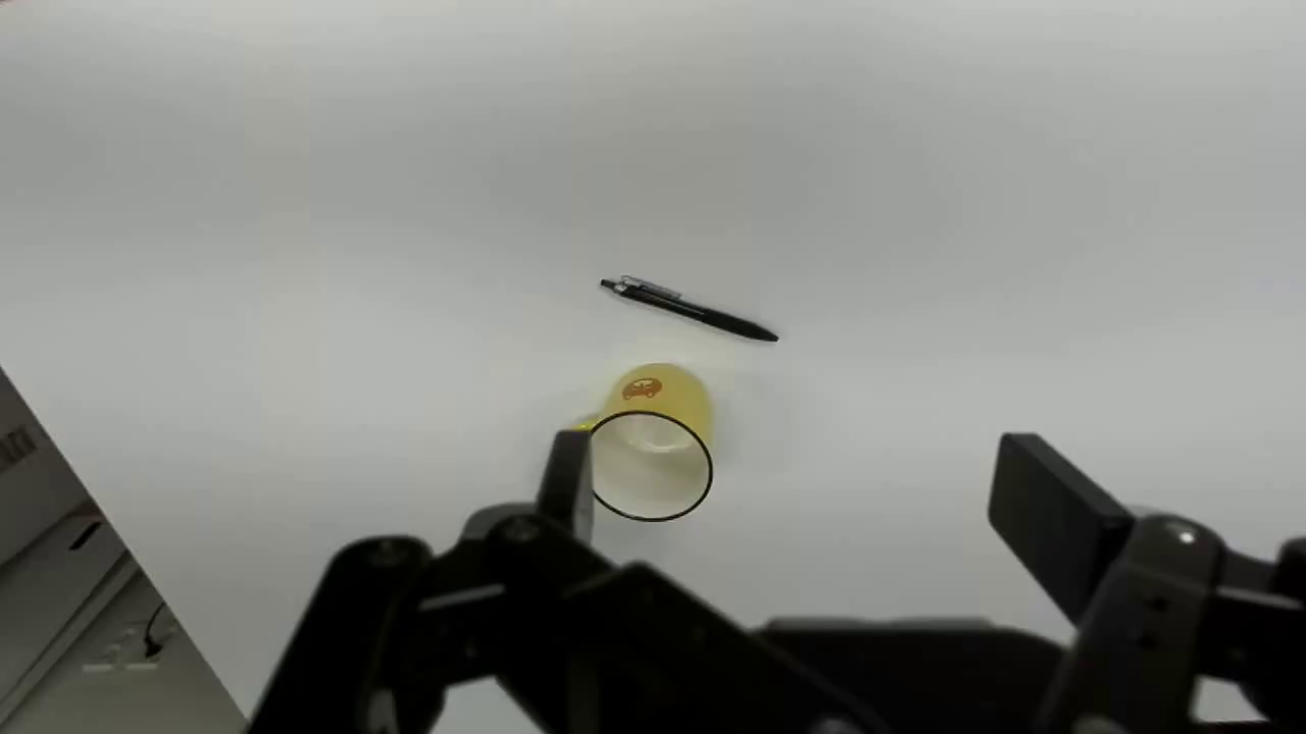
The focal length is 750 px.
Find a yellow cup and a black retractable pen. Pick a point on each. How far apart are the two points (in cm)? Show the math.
Yellow cup: at (650, 444), depth ≈ 61.9 cm
Black retractable pen: at (633, 289), depth ≈ 56.0 cm
Difference across the image ≈ 12.3 cm
Depth difference = 61.9 − 56.0 = 5.9 cm
Straight-line distance = √(difference across the image² + depth difference²) = √(12.3² + 5.9²) = 13.6 cm
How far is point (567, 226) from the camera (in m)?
0.547
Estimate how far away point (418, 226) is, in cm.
56.1
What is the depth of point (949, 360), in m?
0.561
